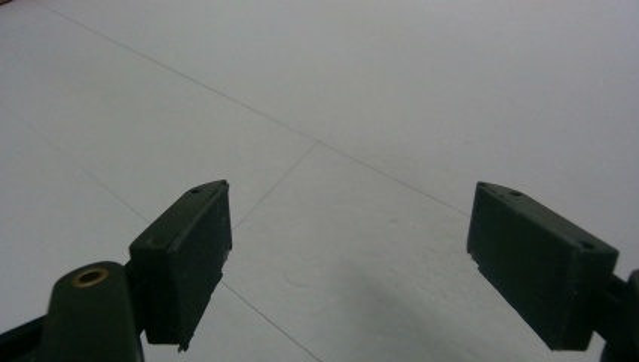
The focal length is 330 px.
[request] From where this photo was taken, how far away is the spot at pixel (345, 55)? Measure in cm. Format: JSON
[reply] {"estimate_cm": 24.6}
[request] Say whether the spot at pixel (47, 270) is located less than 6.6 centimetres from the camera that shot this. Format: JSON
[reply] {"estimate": false}
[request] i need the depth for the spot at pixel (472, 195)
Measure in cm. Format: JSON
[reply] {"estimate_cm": 16.7}
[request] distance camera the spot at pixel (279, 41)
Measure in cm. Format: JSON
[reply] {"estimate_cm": 26.0}
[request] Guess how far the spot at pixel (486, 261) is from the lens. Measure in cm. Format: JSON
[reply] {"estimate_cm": 8.8}
